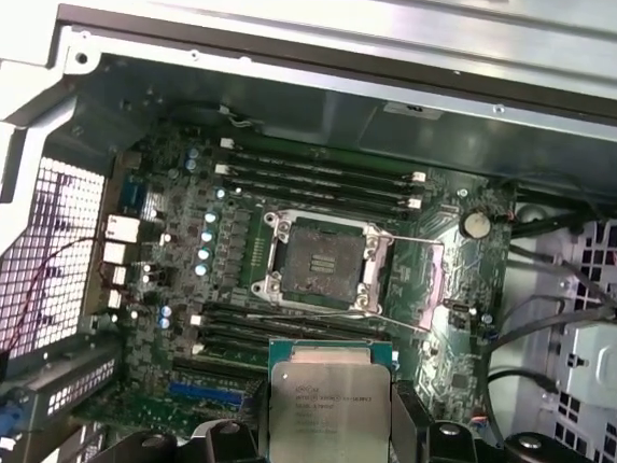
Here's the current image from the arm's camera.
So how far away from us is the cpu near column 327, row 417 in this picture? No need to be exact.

about 15 centimeters

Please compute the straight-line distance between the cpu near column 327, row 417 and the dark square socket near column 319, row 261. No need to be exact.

about 19 centimeters

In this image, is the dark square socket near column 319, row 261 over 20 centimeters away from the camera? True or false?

true

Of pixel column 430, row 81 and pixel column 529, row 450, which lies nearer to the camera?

pixel column 529, row 450

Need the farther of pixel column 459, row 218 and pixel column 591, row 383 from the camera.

pixel column 459, row 218

